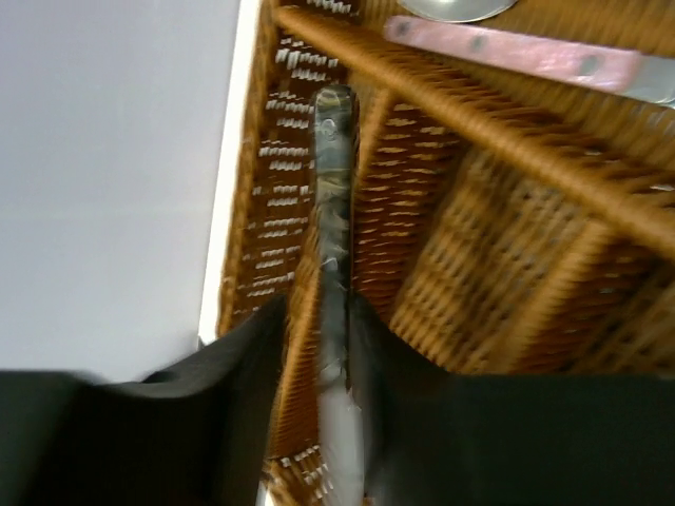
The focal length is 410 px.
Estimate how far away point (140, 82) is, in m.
0.36
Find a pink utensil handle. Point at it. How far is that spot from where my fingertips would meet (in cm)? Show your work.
Where the fingertips would meet: at (320, 305), depth ~ 14.9 cm
Pink utensil handle: at (598, 67), depth ~ 12.3 cm
Forward = object depth - fingertip depth = 12.3 - 14.9 = -2.6 cm
Right of the fingertips ~ 8.5 cm
Down from the fingertips ~ -7.4 cm
Distance = sqrt(forward**2 + right**2 + down**2) = sqrt((-2.6)**2 + 8.5**2 + (-7.4)**2) = 11.6 cm
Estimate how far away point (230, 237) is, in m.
0.28
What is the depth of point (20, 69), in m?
0.31
